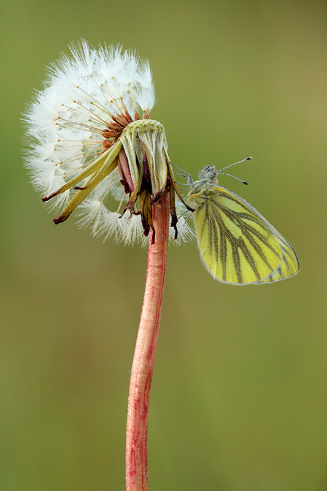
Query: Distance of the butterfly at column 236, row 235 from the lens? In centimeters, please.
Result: approx. 11.7cm
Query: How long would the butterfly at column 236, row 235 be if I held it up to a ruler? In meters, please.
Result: approx. 0.027m
